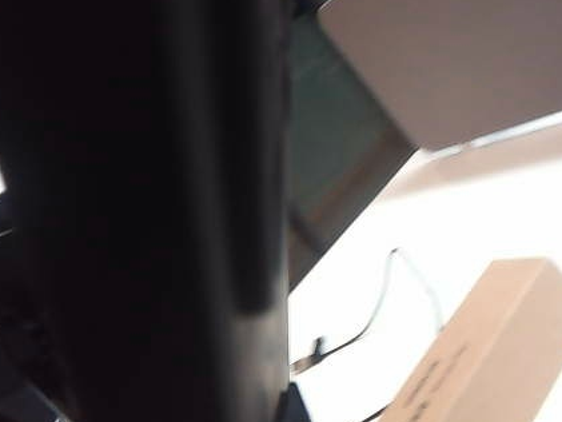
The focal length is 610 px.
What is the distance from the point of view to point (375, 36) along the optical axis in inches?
37.31

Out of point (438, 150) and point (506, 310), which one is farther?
point (438, 150)

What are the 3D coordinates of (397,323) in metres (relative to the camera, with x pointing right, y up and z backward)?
(0.139, -0.134, -0.728)

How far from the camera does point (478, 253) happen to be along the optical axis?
727 mm

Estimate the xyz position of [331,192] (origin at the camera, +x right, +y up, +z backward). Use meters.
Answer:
(0.290, 0.103, -3.447)

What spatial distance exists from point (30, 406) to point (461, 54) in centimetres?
78.2

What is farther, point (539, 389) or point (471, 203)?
point (471, 203)

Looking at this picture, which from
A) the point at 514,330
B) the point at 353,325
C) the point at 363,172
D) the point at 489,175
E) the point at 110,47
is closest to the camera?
the point at 110,47

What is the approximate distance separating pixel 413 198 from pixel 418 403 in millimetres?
611

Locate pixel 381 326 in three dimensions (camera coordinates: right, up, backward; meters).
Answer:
(0.123, -0.141, -0.749)

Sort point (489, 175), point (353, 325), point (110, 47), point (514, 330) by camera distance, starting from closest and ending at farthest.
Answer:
1. point (110, 47)
2. point (514, 330)
3. point (353, 325)
4. point (489, 175)

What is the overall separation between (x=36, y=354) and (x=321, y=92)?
10.792 ft

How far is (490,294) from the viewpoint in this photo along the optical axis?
0.51 m

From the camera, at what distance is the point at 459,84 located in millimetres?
915

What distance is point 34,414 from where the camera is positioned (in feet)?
0.79

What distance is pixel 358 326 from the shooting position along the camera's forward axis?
79.2 centimetres

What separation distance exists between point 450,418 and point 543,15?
534 millimetres

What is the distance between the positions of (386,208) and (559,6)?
1.559ft

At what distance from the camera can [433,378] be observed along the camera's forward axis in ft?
1.55

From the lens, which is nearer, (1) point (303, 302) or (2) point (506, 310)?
(2) point (506, 310)

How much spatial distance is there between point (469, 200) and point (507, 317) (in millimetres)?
422

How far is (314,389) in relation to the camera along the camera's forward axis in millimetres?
742

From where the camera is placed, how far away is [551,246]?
629mm
